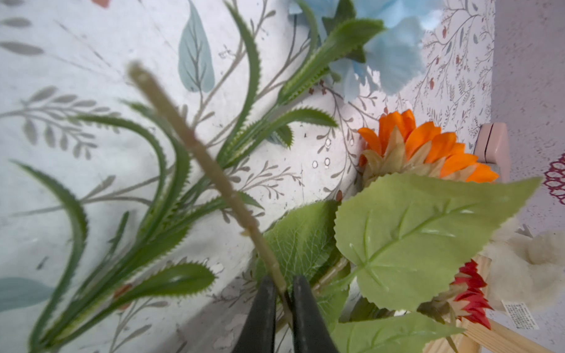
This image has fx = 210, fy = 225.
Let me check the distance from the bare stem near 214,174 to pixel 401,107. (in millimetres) 183mm
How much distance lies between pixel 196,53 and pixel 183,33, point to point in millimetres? 8mm
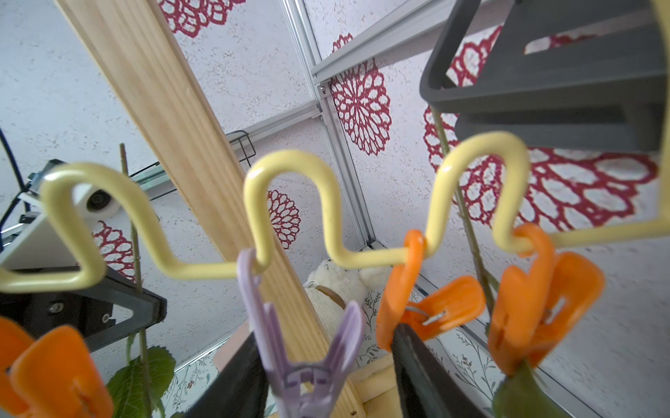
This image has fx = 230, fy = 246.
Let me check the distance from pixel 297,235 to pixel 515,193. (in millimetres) 583mm
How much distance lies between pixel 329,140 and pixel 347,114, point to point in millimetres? 94mm
